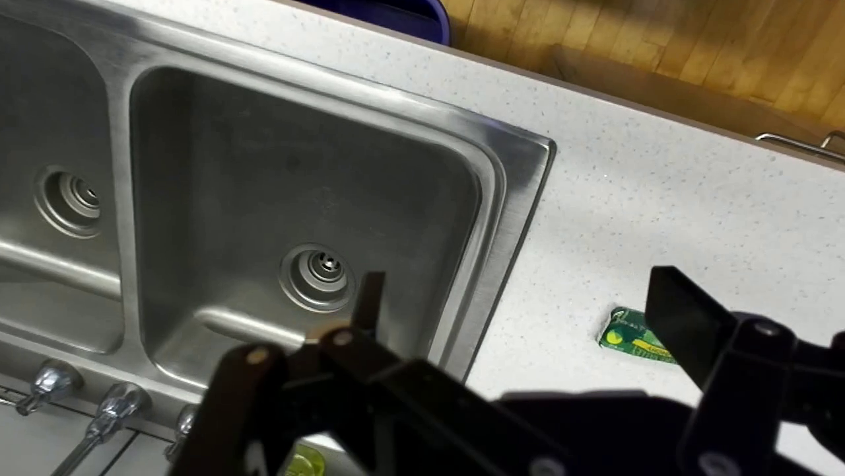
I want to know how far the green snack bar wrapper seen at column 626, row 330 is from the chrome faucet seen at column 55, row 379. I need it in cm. 73.6cm.
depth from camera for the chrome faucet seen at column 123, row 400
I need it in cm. 66.0cm.
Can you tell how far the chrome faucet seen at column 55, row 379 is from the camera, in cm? 66.0cm.
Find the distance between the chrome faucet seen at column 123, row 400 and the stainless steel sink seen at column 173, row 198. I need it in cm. 29.9cm.
